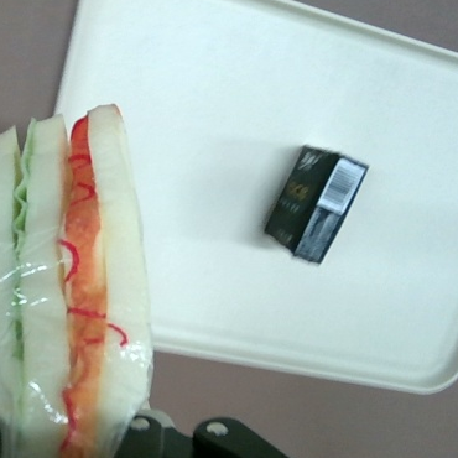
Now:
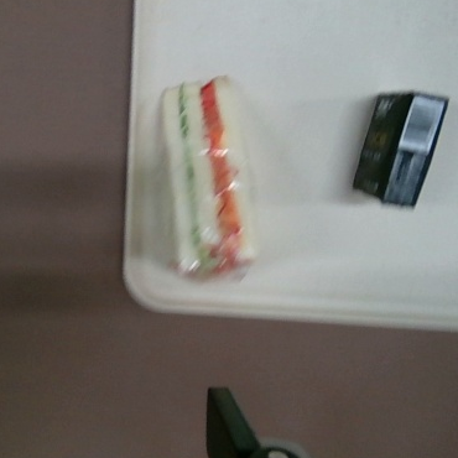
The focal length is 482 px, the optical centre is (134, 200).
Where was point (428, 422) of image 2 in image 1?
out of view
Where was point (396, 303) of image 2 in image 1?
[283, 349]
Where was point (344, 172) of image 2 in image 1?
[259, 216]
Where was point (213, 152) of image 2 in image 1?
moved
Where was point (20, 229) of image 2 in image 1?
out of view
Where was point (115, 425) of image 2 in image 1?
out of view
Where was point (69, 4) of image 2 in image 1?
out of view
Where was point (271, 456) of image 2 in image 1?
on the gripper
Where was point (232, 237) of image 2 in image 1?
moved
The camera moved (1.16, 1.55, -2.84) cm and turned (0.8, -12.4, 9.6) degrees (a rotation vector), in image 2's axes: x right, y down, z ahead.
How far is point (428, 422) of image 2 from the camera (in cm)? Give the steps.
Match in image 1: out of view, so can't triangulate
Estimated depth ≈ 39.2 cm
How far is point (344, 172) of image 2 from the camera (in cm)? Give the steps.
Match in image 1: (259, 216)
Lens distortion: small
Corrected for the turn = (259, 216) rotated by (-0.8, 12.4, -9.6) degrees = (380, 192)
Shift in x = 380 - 344 = 36 px
Pixels from centre = 380 - 134 = 246 px
Depth = (focal length × move right - pixels from centre × move ahead) / shift = (482 × 1.16 - 246 × (-2.84)) / 36 = (559.12 - (-698.64)) / 36 = 1257.76 / 36 = 34.9 cm
